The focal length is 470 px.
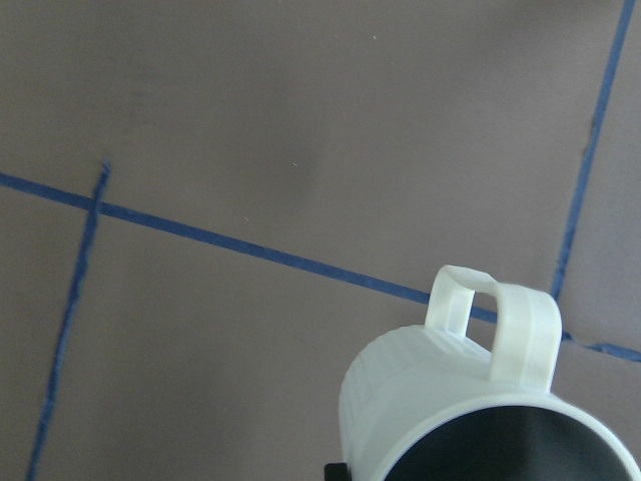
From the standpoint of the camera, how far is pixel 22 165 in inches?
14.66

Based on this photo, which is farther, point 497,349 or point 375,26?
point 375,26

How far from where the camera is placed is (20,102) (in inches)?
14.57

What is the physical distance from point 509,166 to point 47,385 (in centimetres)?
43.5

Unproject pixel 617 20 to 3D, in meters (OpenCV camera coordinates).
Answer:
(0.267, -0.201, 0.417)

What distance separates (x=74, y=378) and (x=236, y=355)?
134mm

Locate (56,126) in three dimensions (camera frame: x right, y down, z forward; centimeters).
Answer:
(-21.3, -9.4, 37.4)

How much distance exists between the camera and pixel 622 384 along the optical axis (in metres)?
0.434

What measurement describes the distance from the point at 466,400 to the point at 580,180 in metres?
0.355

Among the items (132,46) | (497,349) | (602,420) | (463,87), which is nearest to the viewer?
(497,349)

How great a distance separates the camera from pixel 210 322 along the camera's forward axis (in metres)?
0.394

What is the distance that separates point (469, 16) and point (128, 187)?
0.324 m

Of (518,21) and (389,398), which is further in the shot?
(518,21)

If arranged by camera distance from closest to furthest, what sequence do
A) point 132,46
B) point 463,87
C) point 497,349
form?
point 497,349
point 132,46
point 463,87

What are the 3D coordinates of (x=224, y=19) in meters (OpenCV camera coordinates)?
(-0.079, -0.184, 0.383)

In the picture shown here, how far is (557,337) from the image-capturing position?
0.509 ft

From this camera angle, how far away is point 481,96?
1.337 ft

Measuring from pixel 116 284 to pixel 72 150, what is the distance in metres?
0.113

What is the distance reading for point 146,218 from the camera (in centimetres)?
38.4

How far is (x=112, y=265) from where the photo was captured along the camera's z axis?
0.383 meters

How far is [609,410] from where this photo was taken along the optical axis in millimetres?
434

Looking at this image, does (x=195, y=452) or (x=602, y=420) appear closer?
(x=195, y=452)

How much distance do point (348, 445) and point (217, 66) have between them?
0.324 metres
